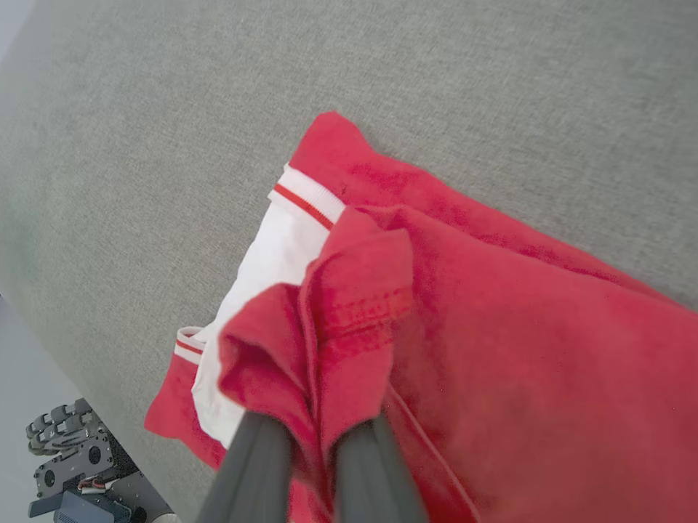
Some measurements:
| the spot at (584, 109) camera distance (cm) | 16.6 |
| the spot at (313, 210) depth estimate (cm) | 15.3 |
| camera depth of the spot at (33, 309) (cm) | 27.2 |
